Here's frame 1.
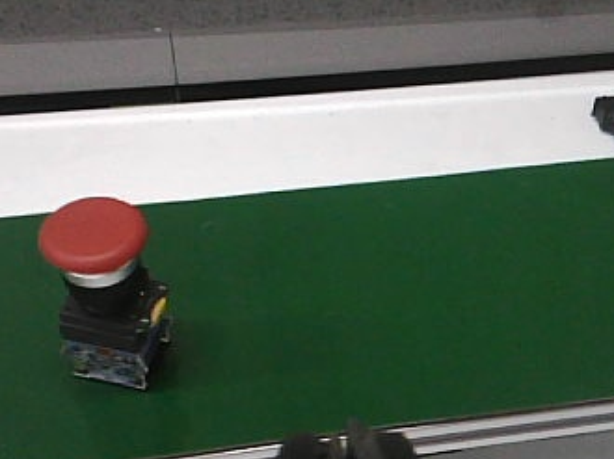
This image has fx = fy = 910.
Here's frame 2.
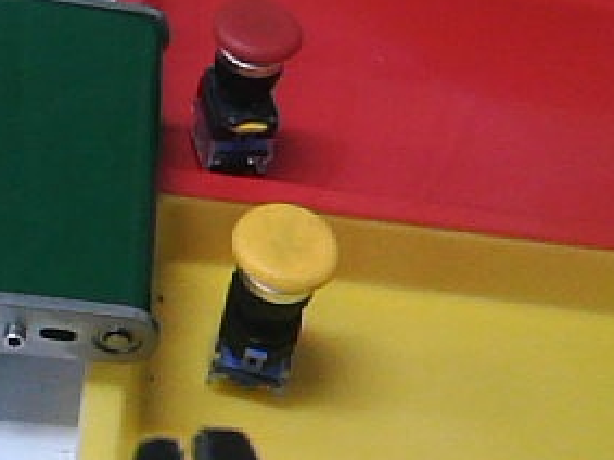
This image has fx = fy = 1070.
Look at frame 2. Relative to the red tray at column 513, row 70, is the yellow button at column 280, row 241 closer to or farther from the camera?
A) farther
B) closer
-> B) closer
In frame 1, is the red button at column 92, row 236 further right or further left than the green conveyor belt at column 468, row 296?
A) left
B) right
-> A) left
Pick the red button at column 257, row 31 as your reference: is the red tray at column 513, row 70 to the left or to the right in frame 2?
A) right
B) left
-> A) right
